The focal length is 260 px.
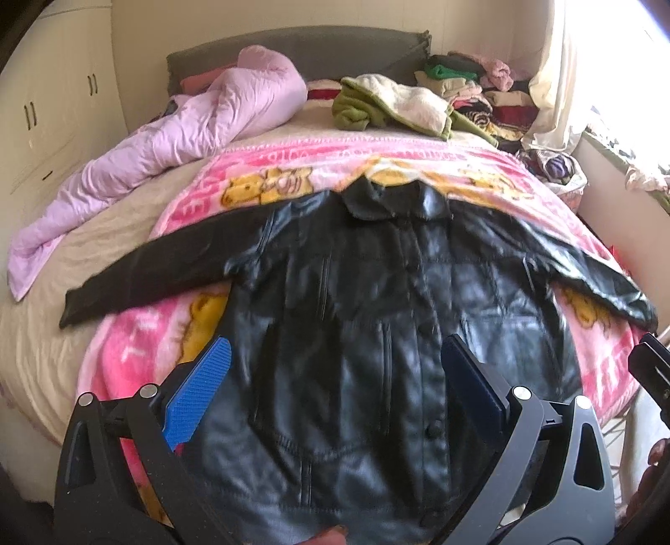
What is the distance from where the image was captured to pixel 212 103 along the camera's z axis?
776 millimetres

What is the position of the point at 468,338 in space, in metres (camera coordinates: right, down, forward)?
(0.154, 0.081, 0.261)

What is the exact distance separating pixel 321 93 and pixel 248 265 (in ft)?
5.332

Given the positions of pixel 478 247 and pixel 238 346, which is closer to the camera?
pixel 238 346

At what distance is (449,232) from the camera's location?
40.7 cm

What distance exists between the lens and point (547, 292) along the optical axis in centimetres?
28.4

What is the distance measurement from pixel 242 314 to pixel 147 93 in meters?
2.664

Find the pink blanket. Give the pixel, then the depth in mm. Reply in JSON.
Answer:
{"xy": [126, 360], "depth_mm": 232}

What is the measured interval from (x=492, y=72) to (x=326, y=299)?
1948 mm

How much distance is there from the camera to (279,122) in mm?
962

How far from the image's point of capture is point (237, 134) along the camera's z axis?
0.838 metres

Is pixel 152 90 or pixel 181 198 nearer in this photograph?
pixel 181 198

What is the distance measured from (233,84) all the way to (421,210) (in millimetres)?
889

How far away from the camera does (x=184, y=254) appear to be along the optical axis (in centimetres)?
34.5

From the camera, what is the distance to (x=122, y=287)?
305 millimetres

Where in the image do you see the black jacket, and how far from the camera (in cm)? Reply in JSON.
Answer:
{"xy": [360, 336], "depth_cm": 26.3}

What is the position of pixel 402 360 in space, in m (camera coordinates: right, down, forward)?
(0.070, 0.095, 0.246)

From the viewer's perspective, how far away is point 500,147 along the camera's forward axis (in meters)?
1.407
